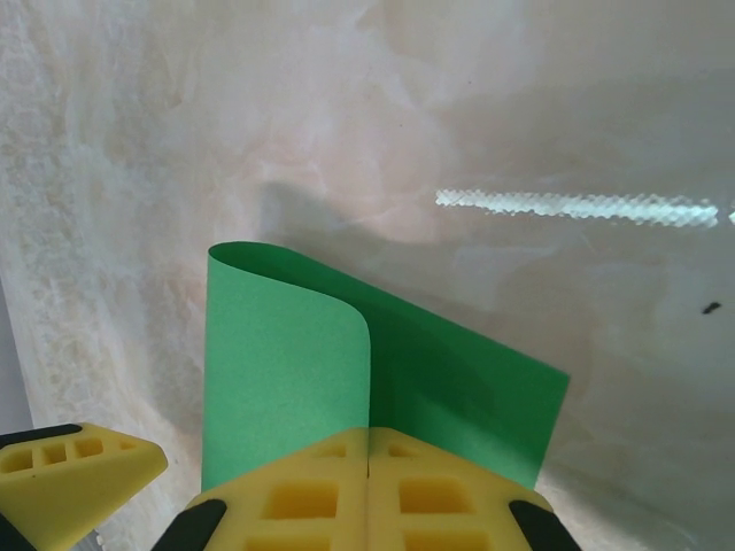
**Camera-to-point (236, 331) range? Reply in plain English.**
The camera is 12.2 cm from point (236, 331).

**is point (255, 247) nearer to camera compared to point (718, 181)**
No

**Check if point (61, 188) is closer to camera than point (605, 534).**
No

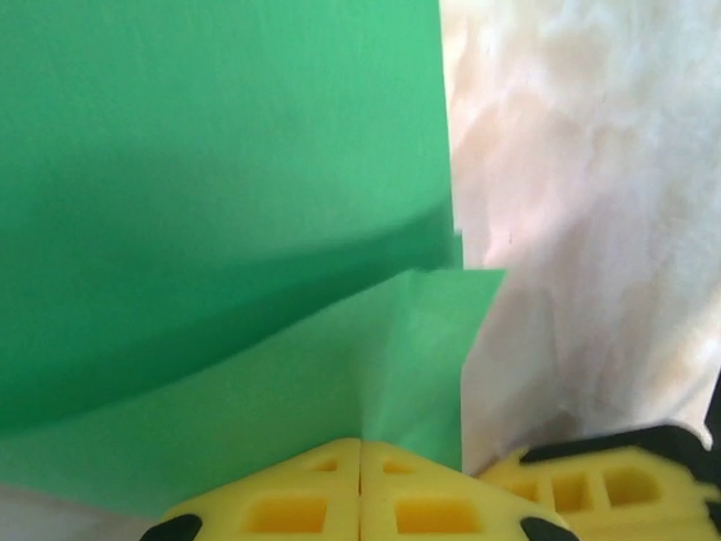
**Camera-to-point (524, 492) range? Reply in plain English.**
The camera is 10.1 cm from point (524, 492).

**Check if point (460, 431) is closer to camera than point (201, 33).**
No

